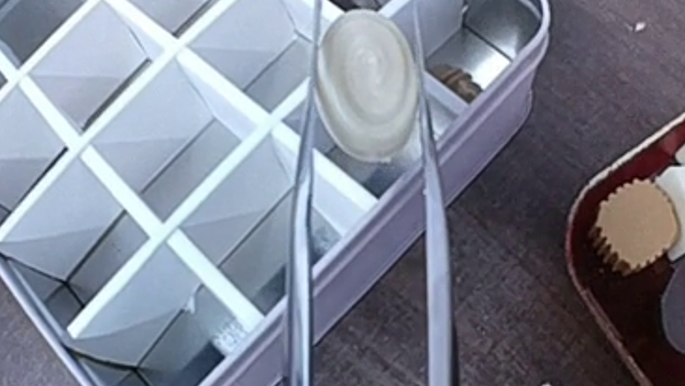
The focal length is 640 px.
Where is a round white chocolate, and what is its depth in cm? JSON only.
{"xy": [365, 83], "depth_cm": 14.4}
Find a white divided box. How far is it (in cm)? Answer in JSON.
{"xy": [161, 274], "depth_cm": 19.0}
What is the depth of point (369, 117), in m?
0.143
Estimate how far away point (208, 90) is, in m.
0.199
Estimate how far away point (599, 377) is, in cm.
20.4
